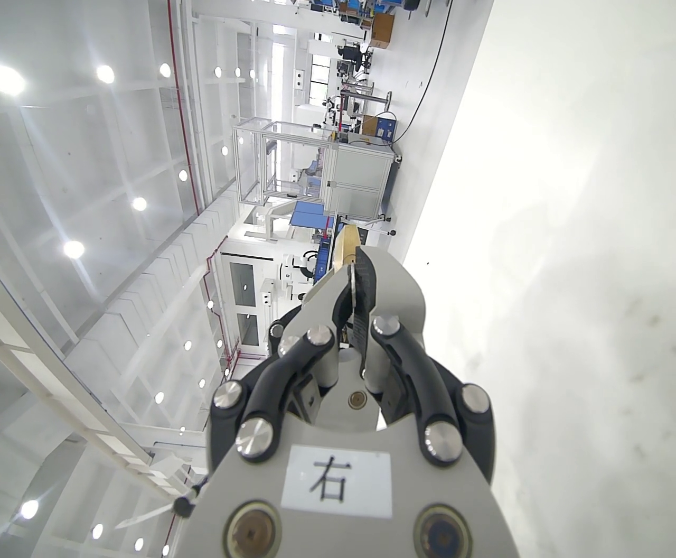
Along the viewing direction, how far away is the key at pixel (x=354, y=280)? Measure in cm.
The depth is 14.4 centimetres.
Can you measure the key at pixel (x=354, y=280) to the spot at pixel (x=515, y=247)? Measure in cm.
Straight line: 21.4 centimetres.
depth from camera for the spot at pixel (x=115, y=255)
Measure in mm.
Roughly 4101 millimetres from the viewpoint.
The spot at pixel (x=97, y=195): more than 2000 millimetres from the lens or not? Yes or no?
yes
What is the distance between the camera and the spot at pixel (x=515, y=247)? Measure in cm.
Somewhere near 26.2 centimetres.
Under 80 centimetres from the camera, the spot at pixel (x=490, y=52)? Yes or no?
yes
